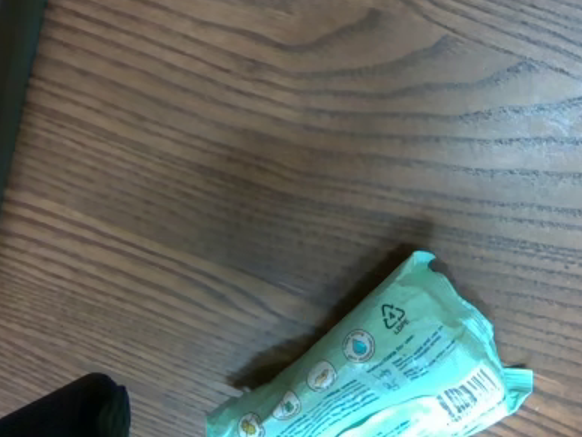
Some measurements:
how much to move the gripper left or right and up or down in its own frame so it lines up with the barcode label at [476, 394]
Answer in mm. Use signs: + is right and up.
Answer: [50, -74]
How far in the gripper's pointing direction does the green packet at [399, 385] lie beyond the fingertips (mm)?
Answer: 76
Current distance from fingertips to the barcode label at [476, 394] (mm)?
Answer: 118
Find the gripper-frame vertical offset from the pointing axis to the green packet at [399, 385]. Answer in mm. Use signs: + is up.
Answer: -68
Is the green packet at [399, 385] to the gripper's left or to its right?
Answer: right
